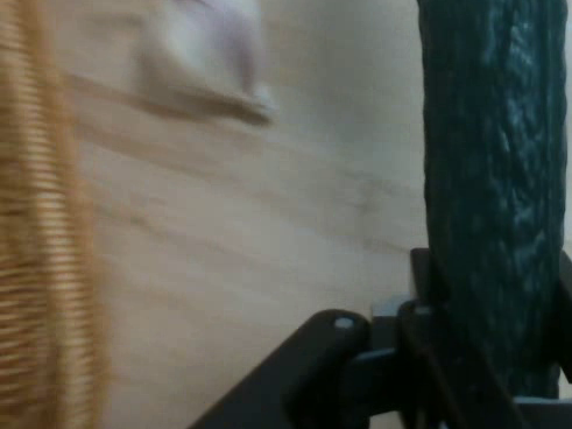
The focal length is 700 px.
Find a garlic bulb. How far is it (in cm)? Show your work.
Pixel: (203, 39)
Endpoints: (150, 16), (265, 50)
Apparent size = sqrt((265 - 150)**2 + (50 - 16)**2) = 120 px
True size ~ 4.2 cm
Depth = focal length * true size / apparent size = 700 * 4.2 / 120 = 24.5 cm
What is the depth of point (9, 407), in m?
0.21
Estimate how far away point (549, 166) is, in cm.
15.1
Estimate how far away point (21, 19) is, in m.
0.22
